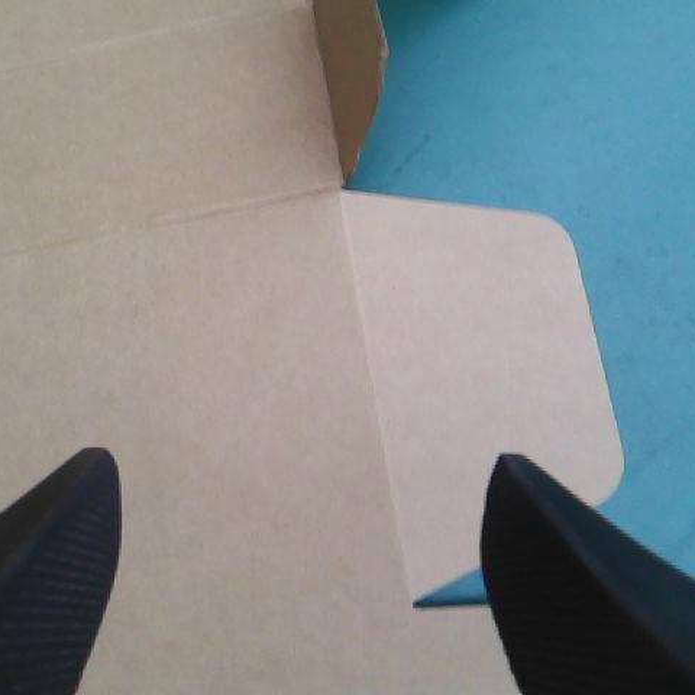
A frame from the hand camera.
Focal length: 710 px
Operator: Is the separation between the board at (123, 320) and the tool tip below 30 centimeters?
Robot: yes
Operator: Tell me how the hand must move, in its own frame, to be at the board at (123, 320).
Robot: left by 8.3 centimeters, down by 5.0 centimeters and forward by 21.4 centimeters
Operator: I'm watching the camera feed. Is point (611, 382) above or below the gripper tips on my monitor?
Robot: above
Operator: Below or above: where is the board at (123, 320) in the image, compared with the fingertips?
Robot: above
